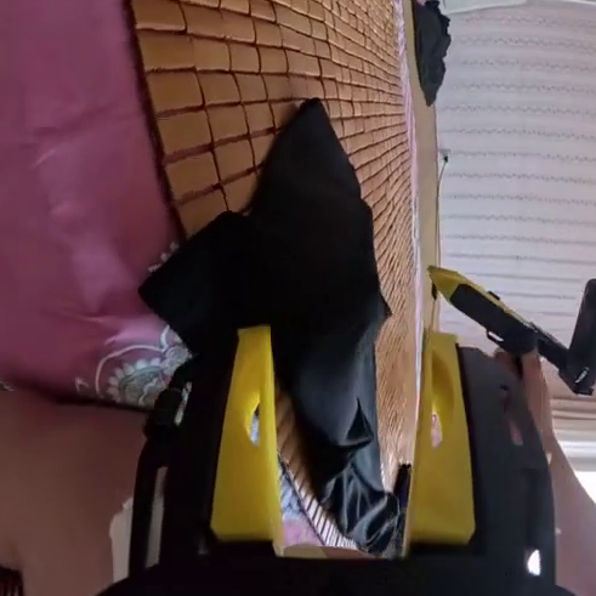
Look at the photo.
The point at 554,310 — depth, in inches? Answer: 76.7 in
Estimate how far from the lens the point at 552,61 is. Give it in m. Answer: 1.291 m
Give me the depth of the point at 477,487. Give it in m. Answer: 0.060 m
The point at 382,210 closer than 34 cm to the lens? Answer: no
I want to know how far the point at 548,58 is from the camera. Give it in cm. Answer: 129.7 cm
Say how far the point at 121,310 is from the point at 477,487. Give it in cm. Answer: 19.3 cm
